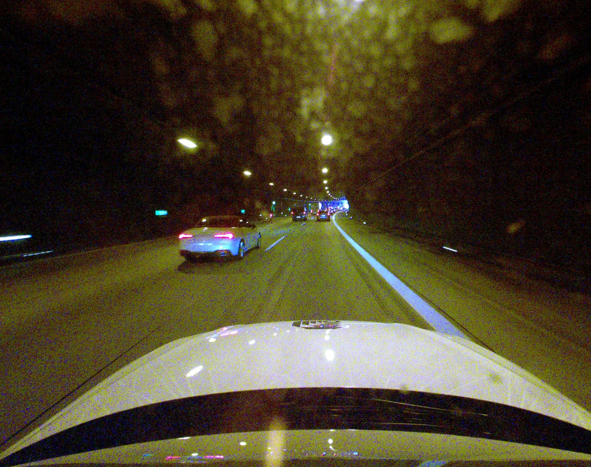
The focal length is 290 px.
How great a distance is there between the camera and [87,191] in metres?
14.5

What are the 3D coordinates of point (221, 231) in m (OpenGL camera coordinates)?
(-2.00, 0.06, -8.17)

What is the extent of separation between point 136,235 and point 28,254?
7012 mm

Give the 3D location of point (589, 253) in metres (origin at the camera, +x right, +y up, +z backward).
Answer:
(5.76, -0.39, -5.48)

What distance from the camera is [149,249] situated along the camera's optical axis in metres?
12.6

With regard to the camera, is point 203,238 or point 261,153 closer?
point 203,238

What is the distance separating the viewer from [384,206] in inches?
931

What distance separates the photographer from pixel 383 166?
797 inches

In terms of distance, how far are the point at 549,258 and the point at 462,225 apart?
4068 millimetres

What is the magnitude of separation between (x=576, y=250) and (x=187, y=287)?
7.97 metres

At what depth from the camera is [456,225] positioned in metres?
11.0

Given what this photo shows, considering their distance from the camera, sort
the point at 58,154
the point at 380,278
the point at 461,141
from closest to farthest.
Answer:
the point at 380,278
the point at 461,141
the point at 58,154

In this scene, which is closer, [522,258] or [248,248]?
[522,258]

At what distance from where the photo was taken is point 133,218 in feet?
58.2

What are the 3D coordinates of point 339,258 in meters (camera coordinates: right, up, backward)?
(1.39, -0.75, -9.27)

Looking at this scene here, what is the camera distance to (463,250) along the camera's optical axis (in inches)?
365

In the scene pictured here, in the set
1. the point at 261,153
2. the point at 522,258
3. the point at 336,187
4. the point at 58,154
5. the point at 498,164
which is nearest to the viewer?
the point at 522,258

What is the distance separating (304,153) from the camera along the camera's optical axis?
60.3 ft

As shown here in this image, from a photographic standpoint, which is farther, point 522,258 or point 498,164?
point 498,164

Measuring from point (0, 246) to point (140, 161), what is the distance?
8446 millimetres

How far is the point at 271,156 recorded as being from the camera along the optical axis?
19.0 meters

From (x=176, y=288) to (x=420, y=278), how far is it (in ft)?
16.6

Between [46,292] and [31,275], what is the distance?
2.60 meters
